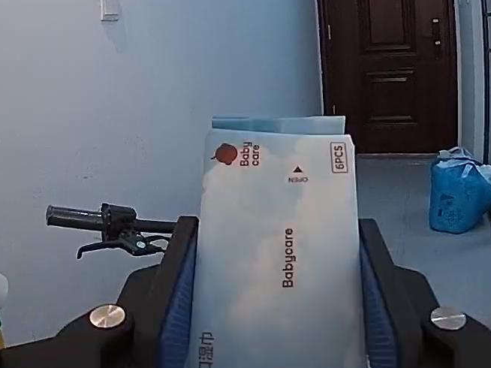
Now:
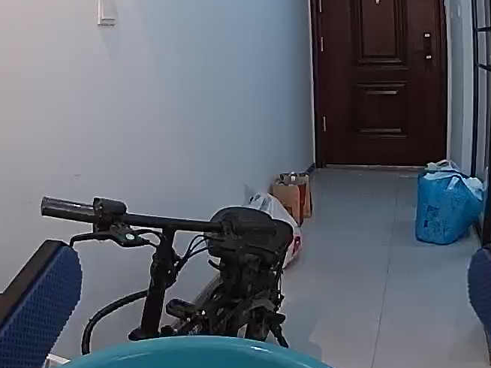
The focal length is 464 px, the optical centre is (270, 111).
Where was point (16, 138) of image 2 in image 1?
[19, 142]
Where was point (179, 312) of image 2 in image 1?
hidden
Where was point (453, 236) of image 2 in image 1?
[467, 224]
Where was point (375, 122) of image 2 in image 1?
[384, 109]
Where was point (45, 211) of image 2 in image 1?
[51, 220]
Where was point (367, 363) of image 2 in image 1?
hidden
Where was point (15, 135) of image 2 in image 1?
[18, 139]
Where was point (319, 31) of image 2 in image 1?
[326, 20]
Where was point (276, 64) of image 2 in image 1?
[284, 54]
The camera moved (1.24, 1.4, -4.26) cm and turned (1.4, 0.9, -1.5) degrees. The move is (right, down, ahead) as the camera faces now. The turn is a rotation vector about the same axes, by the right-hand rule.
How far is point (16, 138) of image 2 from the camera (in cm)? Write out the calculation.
In image 1: (19, 142)
Lens distortion: too large to triangulate
Depth ≈ 99.8 cm
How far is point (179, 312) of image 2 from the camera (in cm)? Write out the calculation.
In image 1: hidden, so can't triangulate
Depth ≈ 131.6 cm
